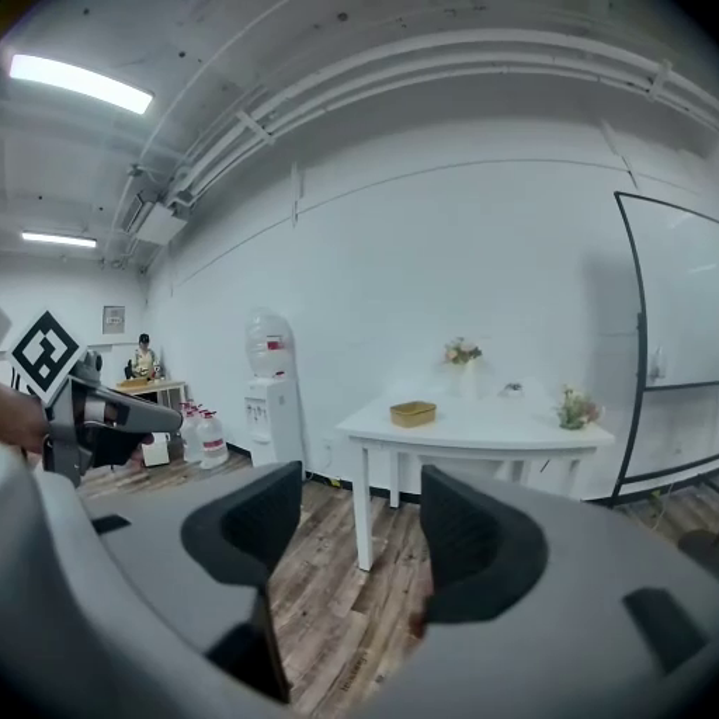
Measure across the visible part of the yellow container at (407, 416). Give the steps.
Actual size ≈ 15.4 cm
Opposite edges: (392, 418), (435, 410)
Apparent size = √((435 − 392)² + (418 − 410)²) = 44 px
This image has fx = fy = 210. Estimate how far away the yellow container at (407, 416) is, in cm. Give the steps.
Depth = focal length × actual size / apparent size = 210 × 15.4 / 44 = 73.5 cm
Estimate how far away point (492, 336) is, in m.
1.002
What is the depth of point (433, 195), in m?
1.050
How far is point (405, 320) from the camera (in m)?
1.183
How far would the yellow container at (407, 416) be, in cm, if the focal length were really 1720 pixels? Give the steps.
Depth = focal length × actual size / apparent size = 1720 × 15.4 / 44 = 602.0 cm
